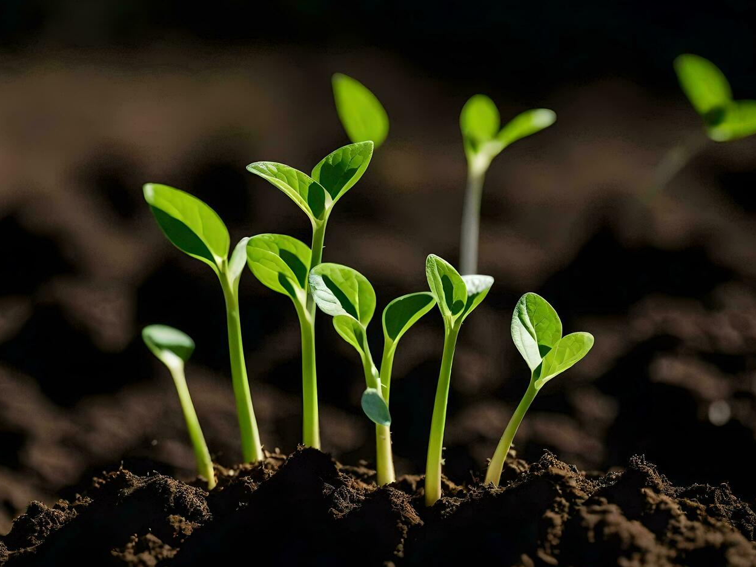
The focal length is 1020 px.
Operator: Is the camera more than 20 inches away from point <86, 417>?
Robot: no
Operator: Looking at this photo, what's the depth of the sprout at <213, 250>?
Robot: Roughly 9 inches.
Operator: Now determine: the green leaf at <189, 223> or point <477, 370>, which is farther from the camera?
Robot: Point <477, 370> sits farther back.
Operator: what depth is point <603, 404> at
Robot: Its depth is about 11 inches.
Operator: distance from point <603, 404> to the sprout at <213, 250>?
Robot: Approximately 5 inches.
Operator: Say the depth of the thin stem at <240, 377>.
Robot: That's 9 inches.
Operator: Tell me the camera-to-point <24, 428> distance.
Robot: I'd estimate 11 inches.
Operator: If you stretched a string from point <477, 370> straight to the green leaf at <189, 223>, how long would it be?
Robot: 5 inches
